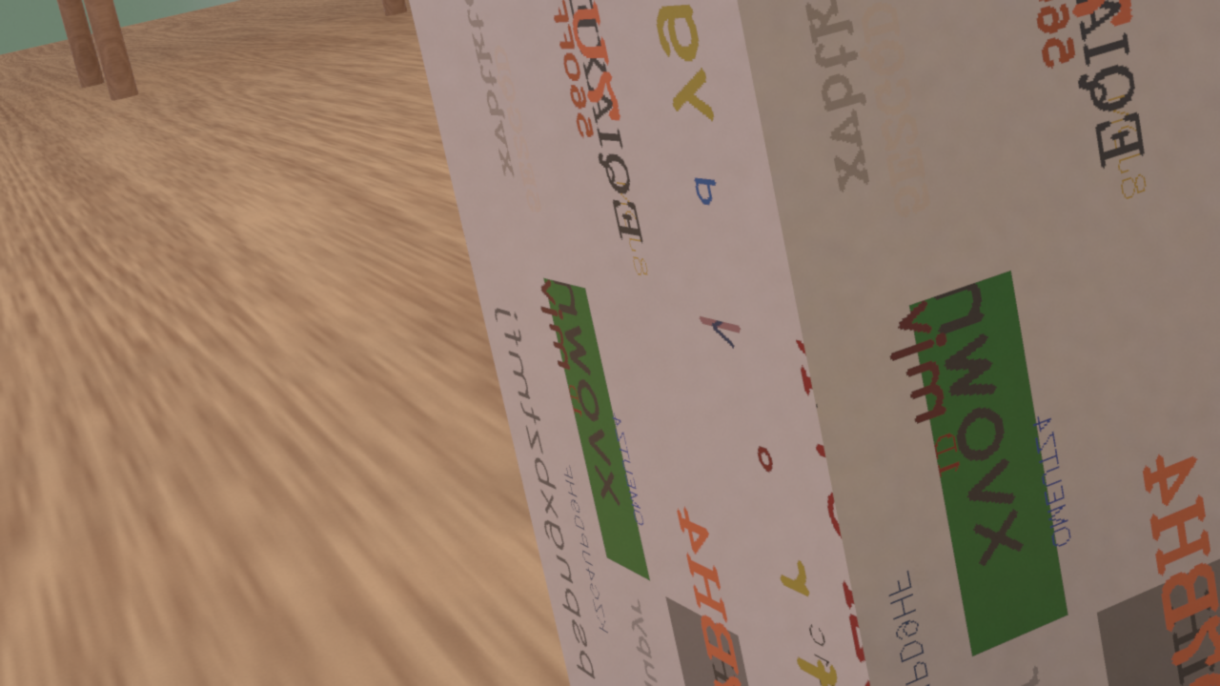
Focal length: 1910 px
Q: What is the true 3D distance from point column 707, row 393 to point column 1177, row 501? Measure in mm. Answer in a sentence.
A: Between point column 707, row 393 and point column 1177, row 501, the distance is 54 millimeters.
Q: From the viewpoint of this shot, is point column 19, row 649 under 200 millimeters away? Write 1 for yes and 0 for no.
A: 0
Q: is the camera less than 140 millimeters away from point column 945, row 405
Write 1 for yes and 0 for no.
A: 0
Q: Nearer to camera: point column 1177, row 501, or point column 599, row 544? Answer in a sentence.
A: Measured from the camera, the closer of point column 1177, row 501 and point column 599, row 544 is point column 1177, row 501.
Q: How far does point column 729, row 422 lie from the point of view of this shot? Measure in mm. Answer in a sentence.
A: In this image, the depth of point column 729, row 422 is roughly 212 millimeters.
Q: I want to know how far point column 217, row 13 is from the camera. Measure in mm. Answer in a sentence.
A: Relative to the camera, point column 217, row 13 sits at a depth of 3938 millimeters.
Q: 460 millimeters — is point column 707, row 393 closer than that to the camera? Write 1 for yes and 0 for no.
A: 1
Q: Give me the direct distance from point column 945, row 405 to point column 19, row 649. Measure in mm. Answer in a sentence.
A: The direct distance between point column 945, row 405 and point column 19, row 649 works out to 226 millimeters.
